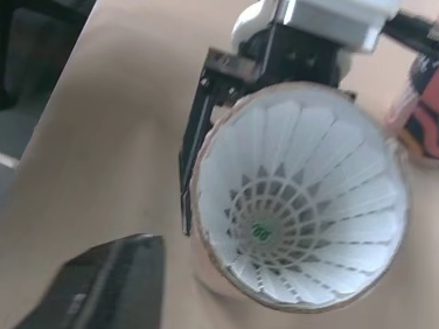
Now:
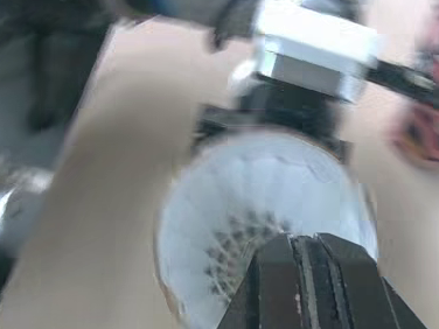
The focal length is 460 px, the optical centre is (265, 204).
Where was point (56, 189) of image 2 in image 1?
[31, 162]
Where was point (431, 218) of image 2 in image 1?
[427, 216]
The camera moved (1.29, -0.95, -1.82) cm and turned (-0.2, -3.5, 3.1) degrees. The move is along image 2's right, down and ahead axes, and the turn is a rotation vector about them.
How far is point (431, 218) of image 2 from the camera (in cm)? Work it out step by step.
In image 1: (427, 216)
Lens distortion: small
Without the rotation = (427, 216) rotated by (0.2, 3.5, -3.1) degrees = (460, 205)
Parallax in x = 460 - 431 = 29 px
Pixels from centre = 460 - 265 = 195 px
Depth = (focal length × move right - pixels from centre × move ahead) / parallax = (460 × 1.29 - 195 × (-1.82)) / 29 = (593.4 - (-354.9)) / 29 = 948.3 / 29 = 32.7 cm
